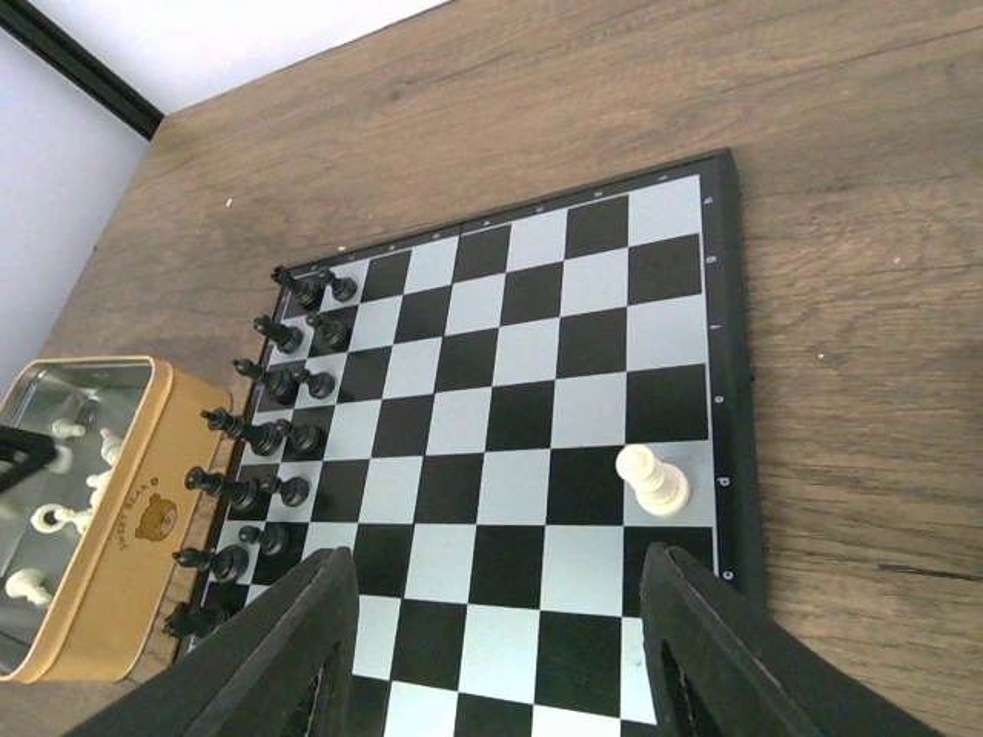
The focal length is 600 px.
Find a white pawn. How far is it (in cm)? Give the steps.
Position in the image: (661, 484)
Edge pixels: (636, 494), (666, 464)
Span in pixels = sqrt((666 - 636)^2 + (494 - 464)^2) = 42 px
Physical span: about 1.4 cm
Distance = focal length * physical span / span in pixels = 600 * 1.4 / 42 = 20.0 cm
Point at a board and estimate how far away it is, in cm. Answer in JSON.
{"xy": [555, 330], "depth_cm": 27.4}
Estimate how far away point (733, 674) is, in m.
0.061
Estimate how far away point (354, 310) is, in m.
0.350
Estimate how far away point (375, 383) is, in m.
0.316
